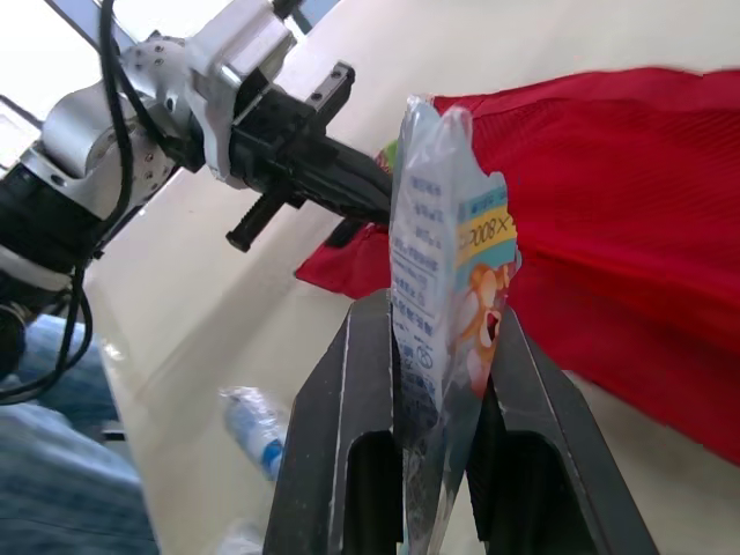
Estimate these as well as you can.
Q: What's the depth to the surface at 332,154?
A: 233 mm
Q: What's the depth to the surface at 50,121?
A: 248 mm
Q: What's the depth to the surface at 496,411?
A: 61 mm
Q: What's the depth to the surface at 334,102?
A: 252 mm
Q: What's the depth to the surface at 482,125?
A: 299 mm
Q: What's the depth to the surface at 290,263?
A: 345 mm
